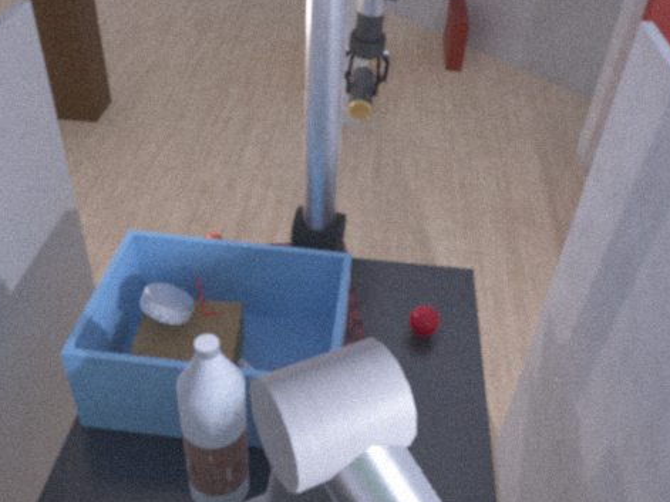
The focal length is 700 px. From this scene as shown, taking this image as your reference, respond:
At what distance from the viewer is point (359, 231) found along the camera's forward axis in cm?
258.5

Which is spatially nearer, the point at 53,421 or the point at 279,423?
the point at 279,423

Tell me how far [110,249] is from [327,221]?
4.352 feet

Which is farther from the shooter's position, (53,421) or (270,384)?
(53,421)

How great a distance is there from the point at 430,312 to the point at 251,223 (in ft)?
4.598

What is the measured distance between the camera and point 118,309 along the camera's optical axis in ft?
3.925

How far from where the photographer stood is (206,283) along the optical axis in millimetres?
1285

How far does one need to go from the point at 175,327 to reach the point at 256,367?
16.2 cm

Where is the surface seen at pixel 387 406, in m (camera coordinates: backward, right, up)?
(-0.575, 0.043, -0.128)

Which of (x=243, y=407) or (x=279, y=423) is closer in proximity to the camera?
(x=279, y=423)

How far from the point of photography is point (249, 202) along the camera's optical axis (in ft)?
8.817

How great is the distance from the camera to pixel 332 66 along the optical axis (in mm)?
1132

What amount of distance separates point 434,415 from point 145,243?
58.6 centimetres

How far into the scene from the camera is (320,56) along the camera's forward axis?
3.673 ft

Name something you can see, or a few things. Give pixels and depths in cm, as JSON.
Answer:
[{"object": "bottle", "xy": [214, 427], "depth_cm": 88.9}, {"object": "can", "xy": [362, 93], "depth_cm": 153.5}, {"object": "ball", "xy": [424, 320], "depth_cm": 127.8}]

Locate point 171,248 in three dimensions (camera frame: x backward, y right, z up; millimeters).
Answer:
(-1240, -291, 5)

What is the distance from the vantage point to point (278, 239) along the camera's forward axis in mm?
2520

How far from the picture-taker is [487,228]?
2642mm
